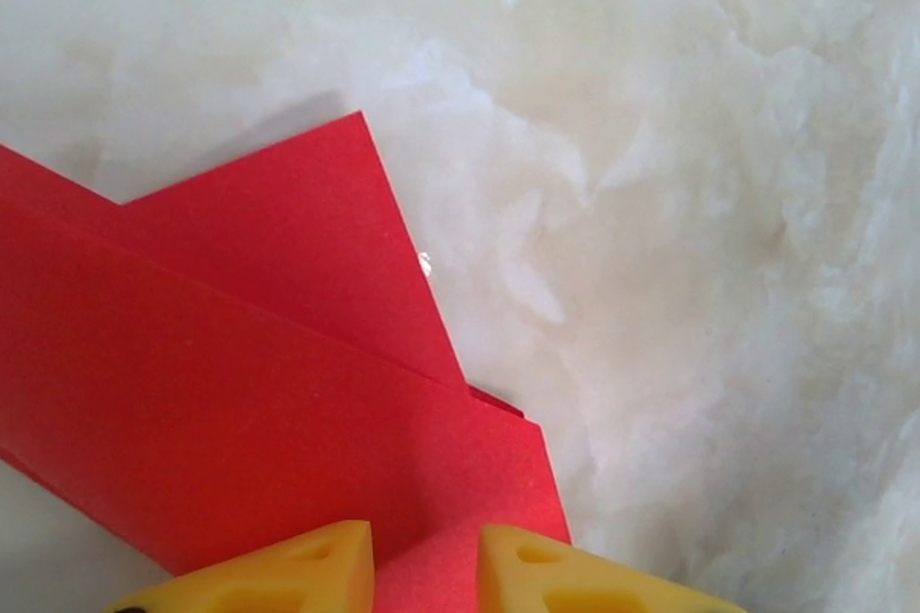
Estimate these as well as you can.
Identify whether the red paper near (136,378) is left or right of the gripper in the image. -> Confirmed: left.
